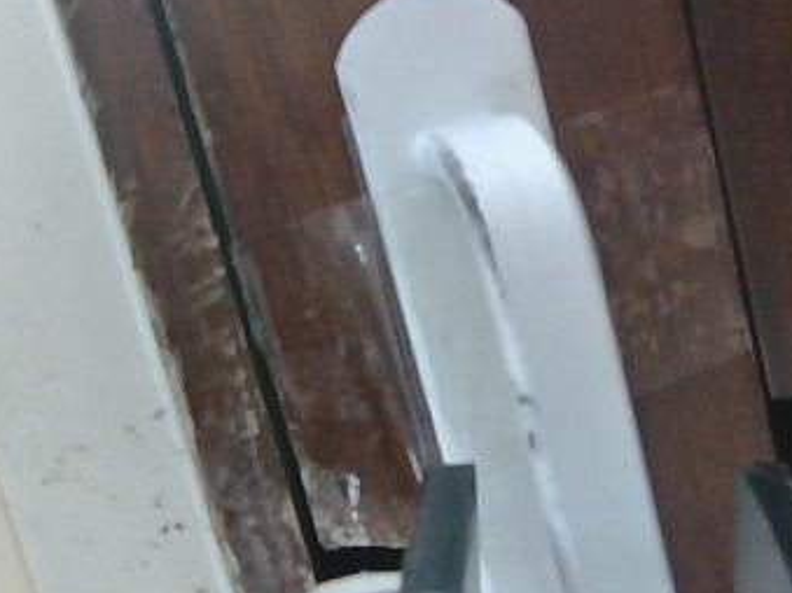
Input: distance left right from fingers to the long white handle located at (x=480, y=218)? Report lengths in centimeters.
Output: Around 1.7 centimeters to the left.
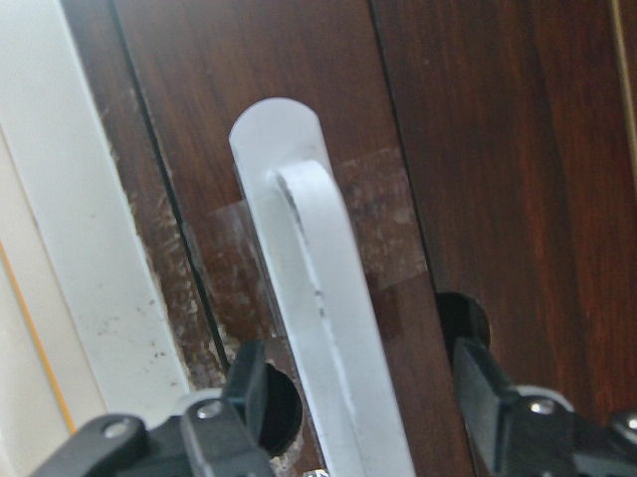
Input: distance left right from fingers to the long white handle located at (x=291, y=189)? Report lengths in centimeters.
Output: Around 2.1 centimeters to the left.
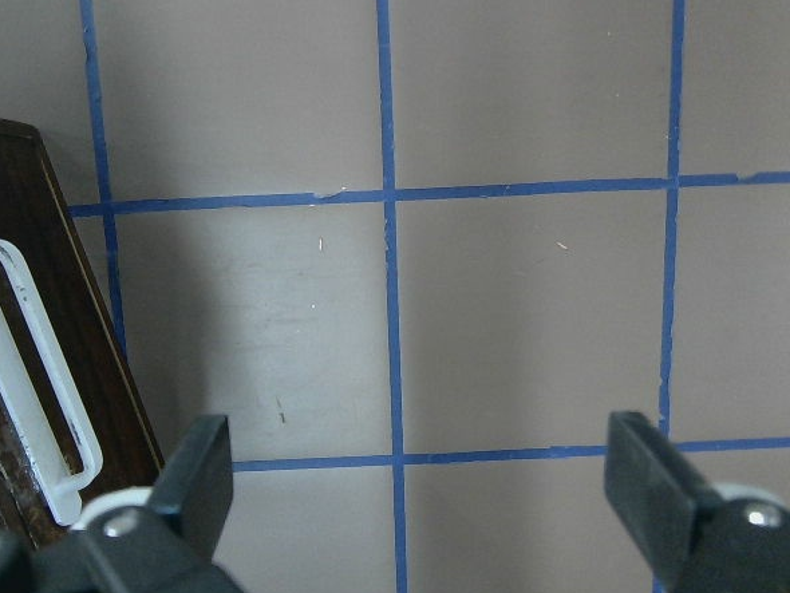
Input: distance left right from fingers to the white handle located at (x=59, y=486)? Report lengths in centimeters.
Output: Around 20.8 centimeters to the left.
